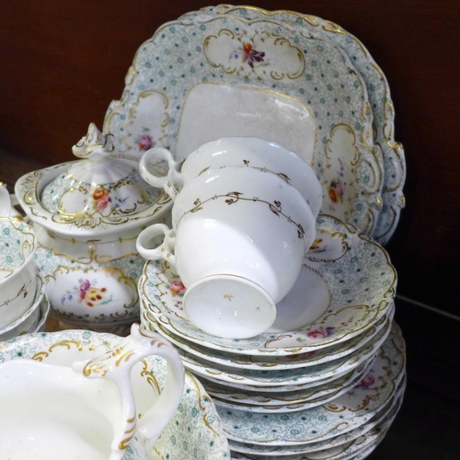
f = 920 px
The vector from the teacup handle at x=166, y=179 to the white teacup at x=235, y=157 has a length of 6 cm.
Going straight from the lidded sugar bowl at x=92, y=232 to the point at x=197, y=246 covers 12 cm.
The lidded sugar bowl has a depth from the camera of 68 cm.
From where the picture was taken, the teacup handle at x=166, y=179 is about 67 cm away.
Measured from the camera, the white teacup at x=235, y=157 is 64 cm away.
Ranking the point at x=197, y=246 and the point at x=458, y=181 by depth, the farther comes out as the point at x=458, y=181.
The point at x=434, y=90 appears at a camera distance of 68 cm.
